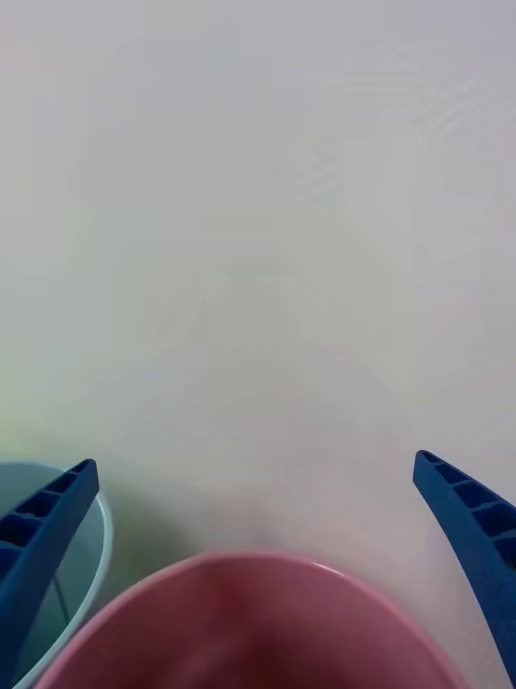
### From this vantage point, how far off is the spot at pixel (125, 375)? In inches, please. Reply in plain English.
Maybe 10.9 inches.

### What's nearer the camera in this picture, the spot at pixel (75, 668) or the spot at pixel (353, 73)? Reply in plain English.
The nearer one is the spot at pixel (75, 668).

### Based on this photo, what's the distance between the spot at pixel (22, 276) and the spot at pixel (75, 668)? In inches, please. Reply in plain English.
9.0 inches or so.

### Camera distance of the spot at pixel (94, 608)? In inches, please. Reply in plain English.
Approximately 7.3 inches.

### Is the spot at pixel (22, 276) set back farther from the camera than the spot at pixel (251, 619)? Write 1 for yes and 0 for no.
1

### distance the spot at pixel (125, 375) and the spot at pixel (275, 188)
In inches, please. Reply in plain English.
Roughly 5.9 inches in a straight line.

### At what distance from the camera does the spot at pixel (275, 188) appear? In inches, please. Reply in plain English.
Estimated at 8.9 inches.

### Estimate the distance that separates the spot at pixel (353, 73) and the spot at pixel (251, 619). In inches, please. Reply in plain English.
I get 10.8 inches.

